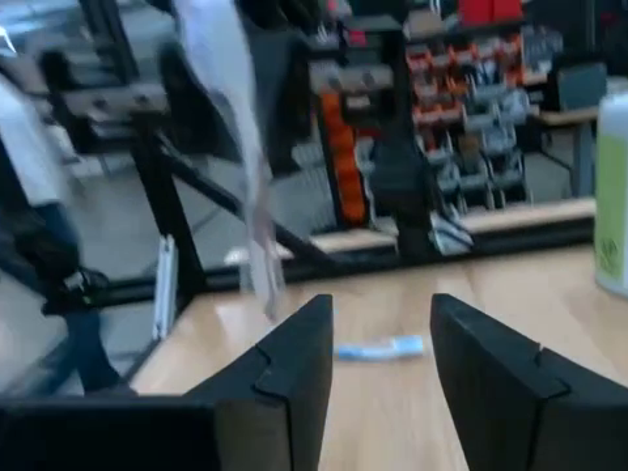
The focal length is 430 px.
1. Depth-wise, which is further back, point [302, 195] or point [69, 261]?
My answer is point [302, 195].
2. How far is point [495, 206] away from point [69, 261]?
Roughly 196.3 centimeters.
3. What is the distance between point [554, 182] and point [128, 315], measured point to point?
Roughly 300.4 centimeters in a straight line.
